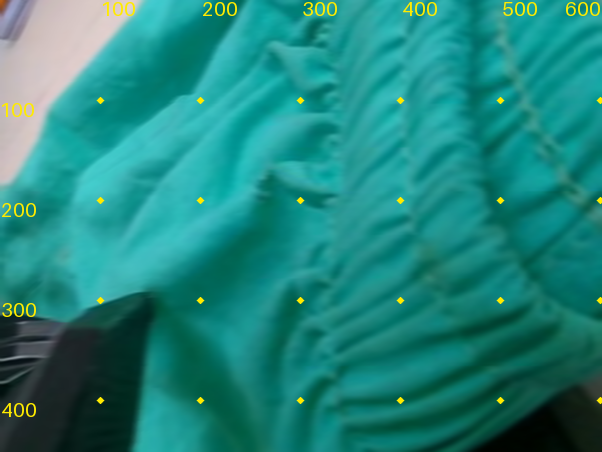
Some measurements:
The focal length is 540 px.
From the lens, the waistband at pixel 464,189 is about 0.061 m away.
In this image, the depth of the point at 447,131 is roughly 0.064 m.
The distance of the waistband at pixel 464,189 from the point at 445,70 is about 0.016 m.
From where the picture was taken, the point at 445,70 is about 0.067 m away.
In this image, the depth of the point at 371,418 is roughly 0.065 m.
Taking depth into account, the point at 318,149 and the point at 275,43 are 0.033 m apart.
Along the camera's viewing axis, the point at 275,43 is 0.114 m out.
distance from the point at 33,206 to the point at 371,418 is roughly 0.195 m
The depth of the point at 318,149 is 0.094 m.
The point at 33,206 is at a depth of 0.215 m.
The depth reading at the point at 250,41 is 0.124 m.
